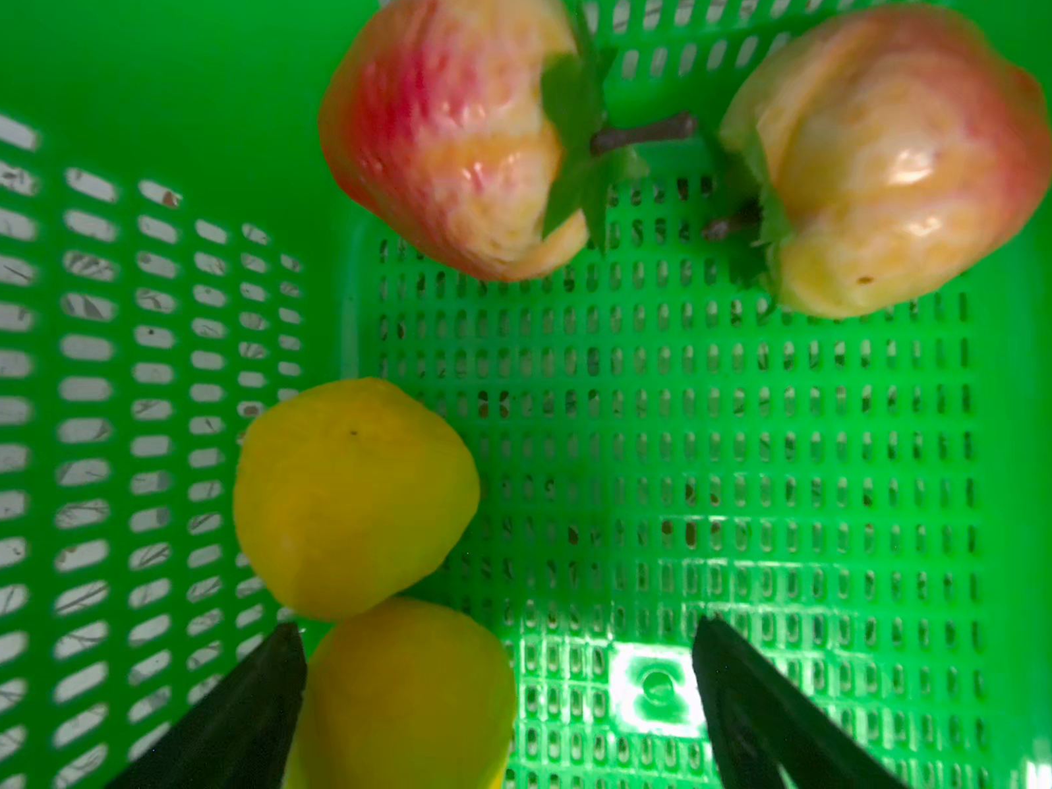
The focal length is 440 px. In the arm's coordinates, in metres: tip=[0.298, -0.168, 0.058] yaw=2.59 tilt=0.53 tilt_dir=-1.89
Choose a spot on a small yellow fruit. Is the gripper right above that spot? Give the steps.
Small yellow fruit: pixel (407, 697)
Spot straight below the gripper: (513, 581)
Gap right in the image ≈ -0.019 m
Gap up in the image ≈ -0.009 m
Image right, in the arm's axes = (cos(yaw), sin(yaw)) = (cos(2.59), sin(2.59)) = (-0.852, 0.524)
Image up, in the arm's axes = (-sin(yaw), cos(yaw)) = (-0.524, -0.852)
Move = gap right × image right + gap up × image up = -0.019 × (-0.852, 0.524) + (-0.009) × (-0.524, -0.852) = (0.021, -0.002) m
New position = tip + move = (0.298, -0.168) + (0.021, -0.002) = (0.319, -0.170) m
Distance to move = √(0.021² + (-0.002)²) = 0.021 m
Lined up (within 0.02 m)? 0.021 ≥ 0.02, so no
